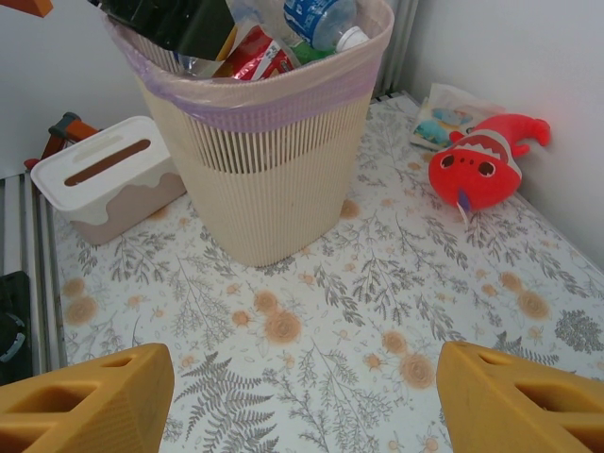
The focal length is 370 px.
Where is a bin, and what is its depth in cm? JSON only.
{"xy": [262, 150], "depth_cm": 35.4}
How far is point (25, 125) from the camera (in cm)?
58.3
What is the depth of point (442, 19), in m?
0.718
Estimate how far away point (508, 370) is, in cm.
7.5
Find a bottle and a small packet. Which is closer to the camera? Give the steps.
Bottle: pixel (324, 23), depth ≈ 35.8 cm
Small packet: pixel (451, 110), depth ≈ 65.8 cm
Compare the depths: 35.8 < 65.8
Answer: bottle
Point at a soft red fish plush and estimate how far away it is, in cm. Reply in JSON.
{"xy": [475, 174], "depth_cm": 53.8}
